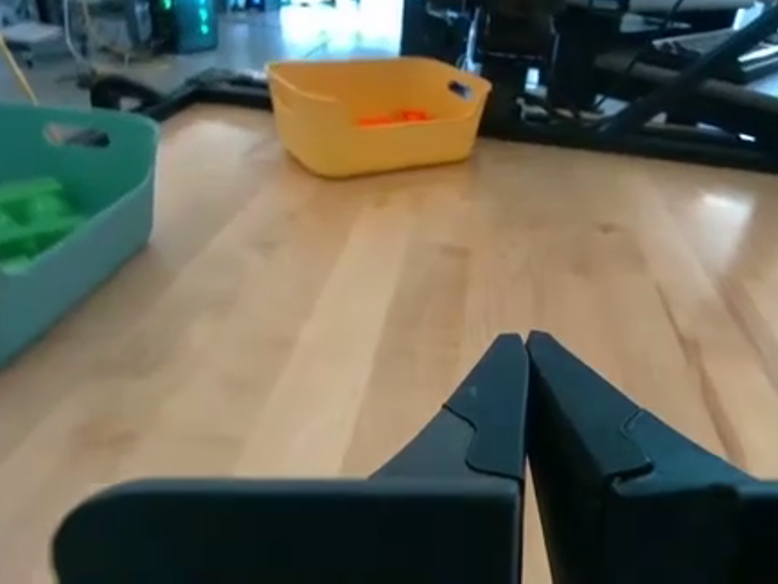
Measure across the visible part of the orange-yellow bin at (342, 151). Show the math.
True size ≈ 19.6 cm
Edges: (275, 120), (480, 113)
Size in pixels = sqrt((480 - 275)^2 + (120 - 113)^2) = 205 px
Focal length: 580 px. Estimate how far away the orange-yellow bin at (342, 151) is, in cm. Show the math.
Depth = focal length * true size / size in pixels = 580 * 19.6 / 205 = 55.5 cm
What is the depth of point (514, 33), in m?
0.636
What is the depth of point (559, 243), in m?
0.476
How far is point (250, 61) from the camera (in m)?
3.810
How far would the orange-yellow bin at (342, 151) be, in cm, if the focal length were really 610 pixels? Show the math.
Depth = focal length * true size / size in pixels = 610 * 19.6 / 205 = 58.3 cm
